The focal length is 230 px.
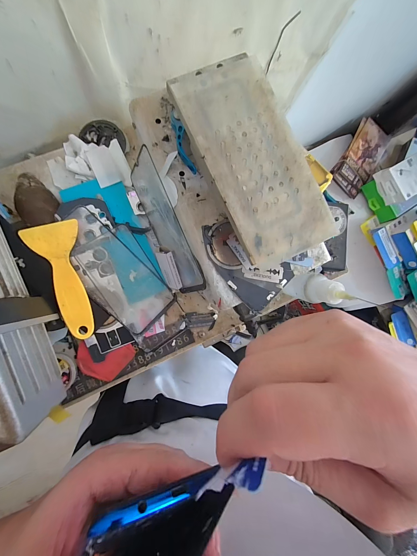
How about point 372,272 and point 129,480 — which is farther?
point 372,272

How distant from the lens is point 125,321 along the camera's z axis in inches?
11.30

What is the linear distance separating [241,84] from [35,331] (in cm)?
28.9

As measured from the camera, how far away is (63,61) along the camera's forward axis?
268mm

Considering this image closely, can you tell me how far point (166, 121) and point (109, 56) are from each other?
0.132 m

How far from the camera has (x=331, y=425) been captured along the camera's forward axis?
0.258ft

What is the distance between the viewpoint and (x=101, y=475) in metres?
0.145

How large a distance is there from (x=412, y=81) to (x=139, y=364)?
39.01 inches

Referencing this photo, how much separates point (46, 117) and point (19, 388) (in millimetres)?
344

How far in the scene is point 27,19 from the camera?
0.224 meters

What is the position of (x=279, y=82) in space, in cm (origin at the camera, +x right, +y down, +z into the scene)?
(13.4, -36.9, 44.2)

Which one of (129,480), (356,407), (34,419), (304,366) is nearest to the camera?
(356,407)

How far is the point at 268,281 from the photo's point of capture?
0.242 m

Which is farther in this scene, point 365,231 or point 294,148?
point 365,231

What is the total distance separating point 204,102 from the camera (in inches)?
7.62

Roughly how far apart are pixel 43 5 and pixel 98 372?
1.245 ft

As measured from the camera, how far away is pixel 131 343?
29.7 cm

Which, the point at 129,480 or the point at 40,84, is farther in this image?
the point at 40,84

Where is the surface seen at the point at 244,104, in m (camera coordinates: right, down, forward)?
(0.030, -0.146, 0.197)

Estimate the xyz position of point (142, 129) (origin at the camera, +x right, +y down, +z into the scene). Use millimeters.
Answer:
(-68, -155, 244)

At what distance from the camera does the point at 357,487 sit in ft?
0.316

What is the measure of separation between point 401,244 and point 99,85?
853 mm

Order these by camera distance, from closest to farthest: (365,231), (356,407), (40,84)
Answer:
(356,407), (40,84), (365,231)
